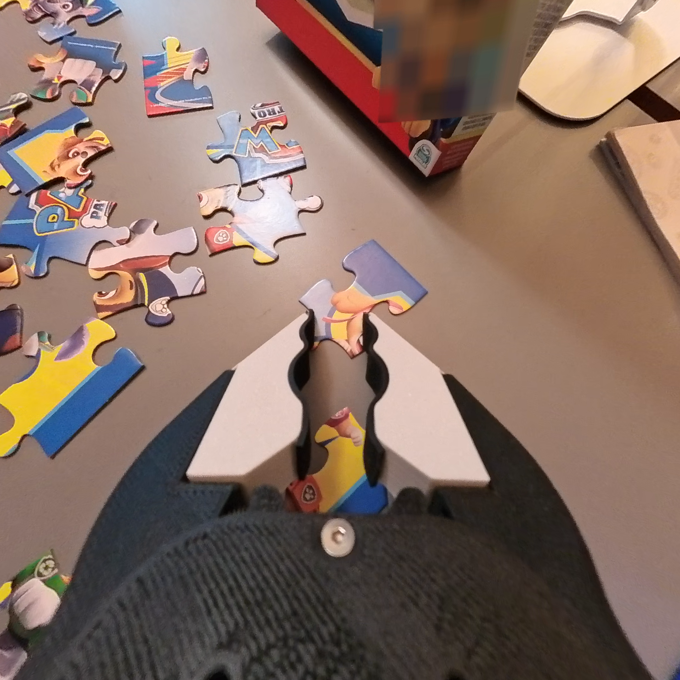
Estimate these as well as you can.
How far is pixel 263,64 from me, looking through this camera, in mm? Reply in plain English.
About 205 millimeters from the camera.
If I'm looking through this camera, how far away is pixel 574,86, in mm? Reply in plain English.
That's 196 millimeters.
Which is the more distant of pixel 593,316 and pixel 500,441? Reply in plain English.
I'd go with pixel 593,316.
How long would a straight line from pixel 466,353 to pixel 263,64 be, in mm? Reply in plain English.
244 millimeters or so.
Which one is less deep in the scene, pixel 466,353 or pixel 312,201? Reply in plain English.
Pixel 466,353, it seems.
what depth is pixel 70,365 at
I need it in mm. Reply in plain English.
148 millimeters, roughly.
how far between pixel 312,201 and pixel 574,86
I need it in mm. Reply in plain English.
200 millimeters or so.
